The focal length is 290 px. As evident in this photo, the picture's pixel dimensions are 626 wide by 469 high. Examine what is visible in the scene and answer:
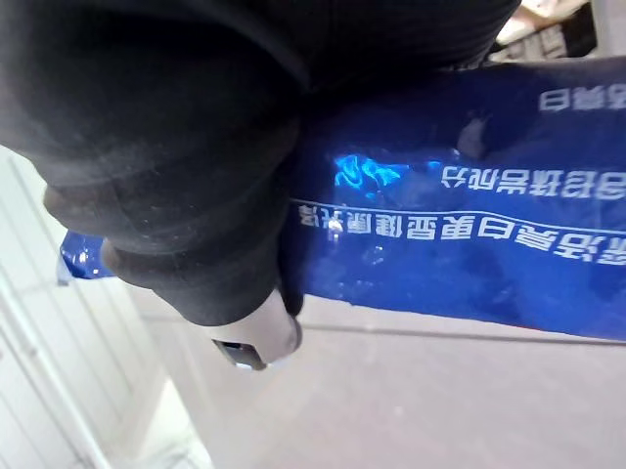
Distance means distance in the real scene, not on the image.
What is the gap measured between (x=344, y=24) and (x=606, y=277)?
3.54 inches

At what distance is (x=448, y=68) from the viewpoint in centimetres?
7.6

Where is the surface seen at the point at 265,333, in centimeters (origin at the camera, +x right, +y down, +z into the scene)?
(-1.4, 3.0, 10.0)

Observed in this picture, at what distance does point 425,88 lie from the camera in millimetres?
77

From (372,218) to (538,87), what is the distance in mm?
49

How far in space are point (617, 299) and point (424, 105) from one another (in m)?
0.072

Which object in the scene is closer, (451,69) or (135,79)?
(135,79)

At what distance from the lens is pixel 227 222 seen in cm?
6.6

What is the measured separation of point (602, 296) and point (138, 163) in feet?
0.374

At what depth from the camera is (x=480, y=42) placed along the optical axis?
69 mm

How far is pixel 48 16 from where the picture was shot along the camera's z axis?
3.2 cm

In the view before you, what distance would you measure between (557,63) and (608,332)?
7.5 centimetres

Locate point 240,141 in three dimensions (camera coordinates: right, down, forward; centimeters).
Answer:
(-1.2, -2.0, 5.6)

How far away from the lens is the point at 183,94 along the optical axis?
0.044 meters

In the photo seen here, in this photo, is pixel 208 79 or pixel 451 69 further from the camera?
pixel 451 69

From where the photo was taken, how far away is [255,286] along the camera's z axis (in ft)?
0.281

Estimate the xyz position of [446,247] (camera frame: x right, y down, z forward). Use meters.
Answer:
(0.041, 0.000, 0.086)

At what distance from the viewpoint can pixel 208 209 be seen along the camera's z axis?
60 mm

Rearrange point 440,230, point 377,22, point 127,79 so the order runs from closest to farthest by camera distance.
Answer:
point 127,79 < point 377,22 < point 440,230

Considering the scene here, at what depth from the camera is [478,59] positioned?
0.074m

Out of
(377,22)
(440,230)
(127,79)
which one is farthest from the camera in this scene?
(440,230)

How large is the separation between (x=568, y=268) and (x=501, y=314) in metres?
0.021
